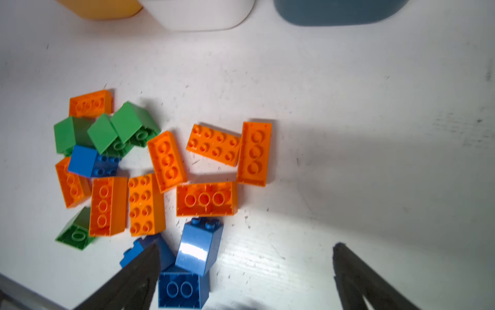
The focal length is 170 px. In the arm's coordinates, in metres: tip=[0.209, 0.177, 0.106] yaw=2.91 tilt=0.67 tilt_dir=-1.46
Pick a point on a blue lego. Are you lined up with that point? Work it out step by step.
Blue lego: at (201, 234)
Going straight down, the gripper lands at: (268, 217)
Error right in the image ≈ -0.060 m
Error up in the image ≈ -0.011 m
Image right, in the arm's axes = (cos(yaw), sin(yaw)) = (cos(2.91), sin(2.91)) = (-0.973, 0.230)
Image up, in the arm's axes = (-sin(yaw), cos(yaw)) = (-0.230, -0.973)
Move = error right * image right + error up * image up = -0.060 * (-0.973, 0.230) + (-0.011) * (-0.230, -0.973) = (0.061, -0.003) m
Target = tip + move = (0.209, 0.177) + (0.061, -0.003) = (0.270, 0.174) m
Distance to move = sqrt(0.061^2 + (-0.003)^2) = 0.061 m
Lined up (within 0.02 m)? 0.061 >= 0.02, so no
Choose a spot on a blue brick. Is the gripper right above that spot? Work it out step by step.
Blue brick: at (90, 165)
Going straight down, the gripper lands at: (268, 217)
Error right in the image ≈ -0.207 m
Error up in the image ≈ 0.054 m
Image right, in the arm's axes = (cos(yaw), sin(yaw)) = (cos(2.91), sin(2.91)) = (-0.973, 0.230)
Image up, in the arm's axes = (-sin(yaw), cos(yaw)) = (-0.230, -0.973)
Move = error right * image right + error up * image up = -0.207 * (-0.973, 0.230) + 0.054 * (-0.230, -0.973) = (0.189, -0.100) m
Target = tip + move = (0.209, 0.177) + (0.189, -0.100) = (0.398, 0.077) m
Distance to move = sqrt(0.189^2 + (-0.100)^2) = 0.214 m
Lined up (within 0.02 m)? 0.214 >= 0.02, so no
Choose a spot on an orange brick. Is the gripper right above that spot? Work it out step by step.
Orange brick: at (162, 146)
Going straight down, the gripper lands at: (268, 217)
Error right in the image ≈ -0.129 m
Error up in the image ≈ 0.075 m
Image right, in the arm's axes = (cos(yaw), sin(yaw)) = (cos(2.91), sin(2.91)) = (-0.973, 0.230)
Image up, in the arm's axes = (-sin(yaw), cos(yaw)) = (-0.230, -0.973)
Move = error right * image right + error up * image up = -0.129 * (-0.973, 0.230) + 0.075 * (-0.230, -0.973) = (0.108, -0.103) m
Target = tip + move = (0.209, 0.177) + (0.108, -0.103) = (0.317, 0.074) m
Distance to move = sqrt(0.108^2 + (-0.103)^2) = 0.149 m
Lined up (within 0.02 m)? 0.149 >= 0.02, so no
